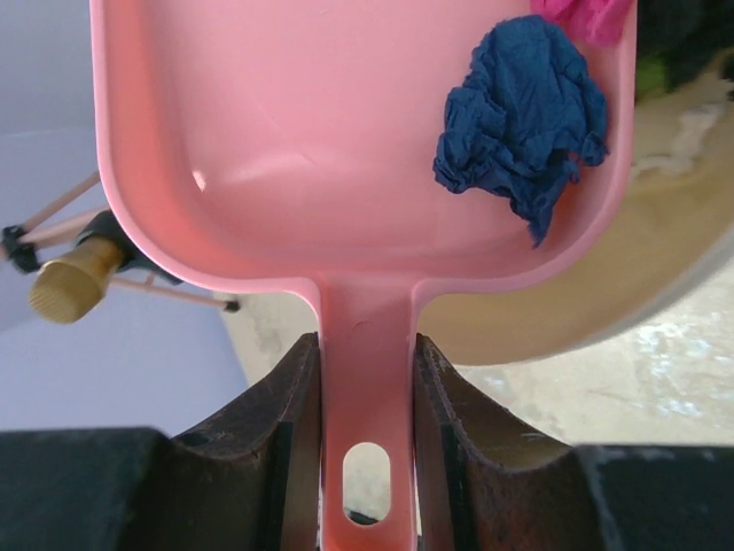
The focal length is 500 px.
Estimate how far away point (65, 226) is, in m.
0.58
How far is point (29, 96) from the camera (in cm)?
71.0
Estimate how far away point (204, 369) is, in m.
0.94
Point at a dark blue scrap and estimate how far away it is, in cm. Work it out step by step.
Pixel: (524, 115)
Edges: (463, 82), (591, 166)
Apparent span = sqrt((591 - 463)^2 + (166 - 82)^2) = 153 px
Actual span ≈ 4.2 cm
Distance from the camera = focal length * actual span / apparent span = 500 * 4.2 / 153 = 13.7 cm
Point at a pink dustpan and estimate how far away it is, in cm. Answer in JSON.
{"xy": [337, 127], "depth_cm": 14.7}
